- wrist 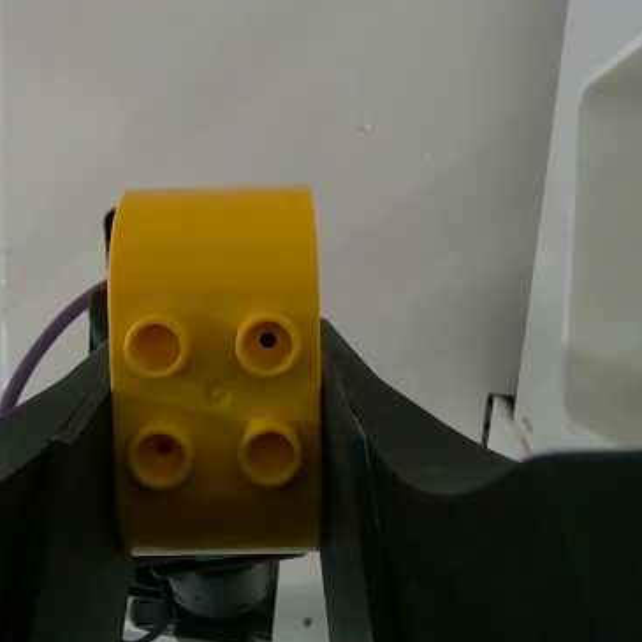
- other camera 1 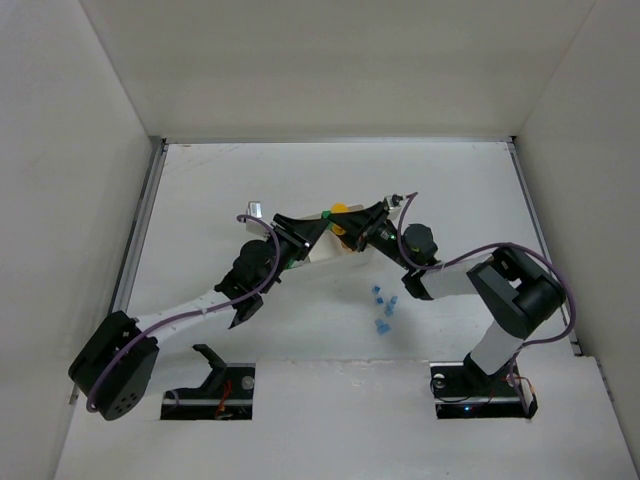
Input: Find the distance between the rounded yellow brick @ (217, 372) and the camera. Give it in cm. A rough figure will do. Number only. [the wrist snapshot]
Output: 10
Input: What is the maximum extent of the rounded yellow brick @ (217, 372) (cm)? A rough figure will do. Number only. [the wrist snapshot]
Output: 5
